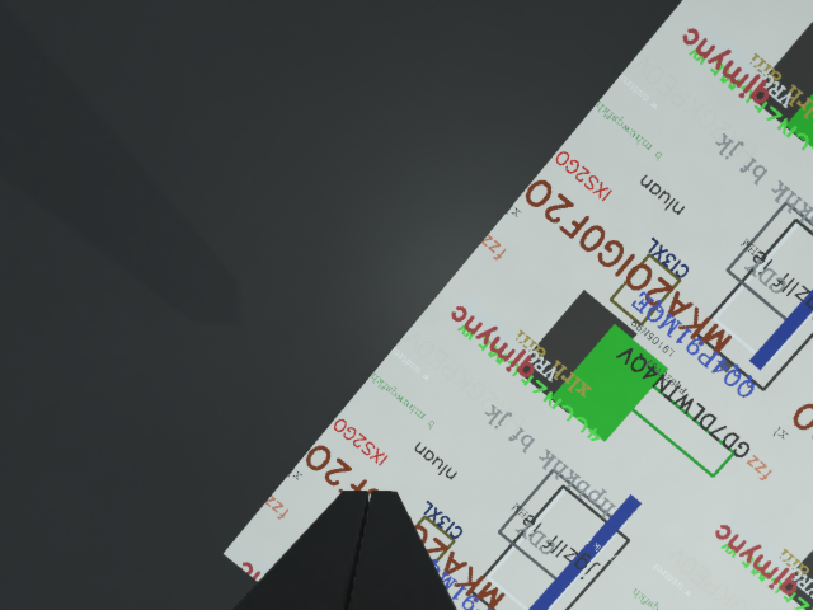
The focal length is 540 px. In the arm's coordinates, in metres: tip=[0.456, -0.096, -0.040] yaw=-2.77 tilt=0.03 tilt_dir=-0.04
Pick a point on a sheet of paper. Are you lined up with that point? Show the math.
Sheet of paper: at (616, 355)
Where the gripper would land: (381, 458)
Error right in the image ≈ 0.079 m
Error up in the image ≈ 0.037 m
Image right, in the arm's axes = (cos(yaw), sin(yaw)) = (cos(-2.77), sin(-2.77)) = (-0.932, -0.363)
Image up, in the arm's axes = (-sin(yaw), cos(yaw)) = (0.363, -0.932)
Move = error right × image right + error up × image up = 0.079 × (-0.932, -0.363) + 0.037 × (0.363, -0.932) = (-0.060, -0.063) m
Goal = tip + move = (0.456, -0.096) + (-0.060, -0.063) = (0.396, -0.159) m
Length of the move = √((-0.060)² + (-0.063)²) = 0.087 m
Lined up (within 0.02 m)? 0.087 ≥ 0.02, so no
